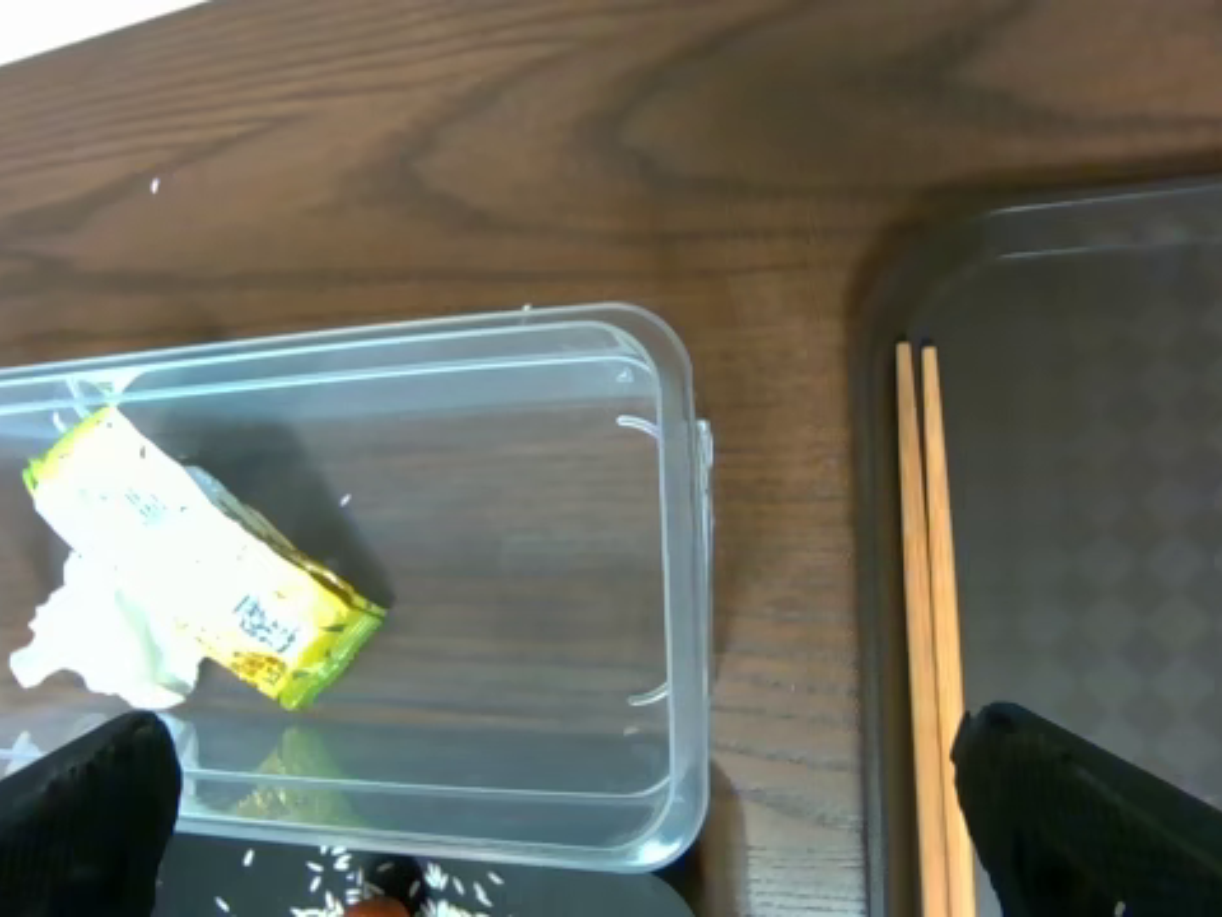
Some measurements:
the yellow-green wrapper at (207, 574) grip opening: 0.051 meters
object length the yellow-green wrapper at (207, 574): 0.131 meters
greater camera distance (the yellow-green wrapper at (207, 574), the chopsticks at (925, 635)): The yellow-green wrapper
